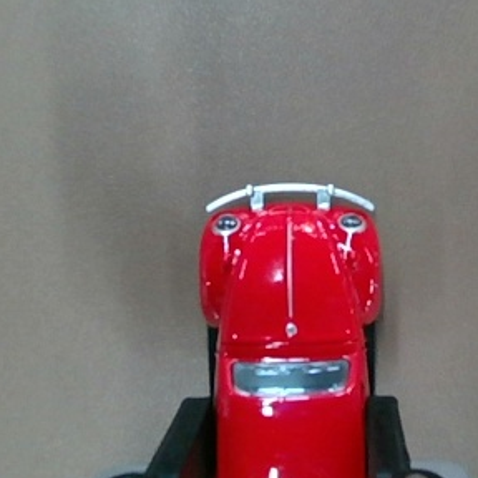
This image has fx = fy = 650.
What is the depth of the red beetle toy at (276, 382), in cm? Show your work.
Physical size ≈ 3.7 cm
Edge pixels: (211, 382), (372, 382)
Size in the image = 372 - 211 = 161 px
Depth = focal length · physical size / size in the image = 650 · 3.7 / 161 = 14.9 cm
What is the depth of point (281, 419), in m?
0.136
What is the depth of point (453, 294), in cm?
18.2
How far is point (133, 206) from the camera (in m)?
0.174
